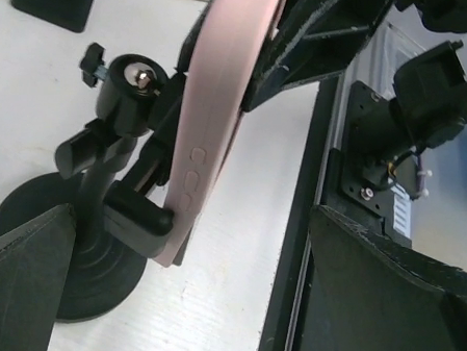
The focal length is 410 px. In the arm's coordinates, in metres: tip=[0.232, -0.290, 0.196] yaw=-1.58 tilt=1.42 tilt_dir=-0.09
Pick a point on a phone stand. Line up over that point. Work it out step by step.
Phone stand: at (128, 83)
Where the gripper would land: (191, 215)
Error right in the image: about -0.027 m
Error up in the image: about 0.053 m
Image right, in the arm's axes = (cos(yaw), sin(yaw)) = (cos(-1.58), sin(-1.58)) = (-0.009, -1.000)
Image up, in the arm's axes = (-sin(yaw), cos(yaw)) = (1.000, -0.009)
Move = error right * image right + error up * image up = -0.027 * (-0.009, -1.000) + 0.053 * (1.000, -0.009) = (0.053, 0.027) m
Target = tip + move = (0.232, -0.290) + (0.053, 0.027) = (0.285, -0.263) m
Distance to move = sqrt(0.053^2 + 0.027^2) = 0.059 m
Already lined up (within 0.02 m)? 0.059 >= 0.02, so no
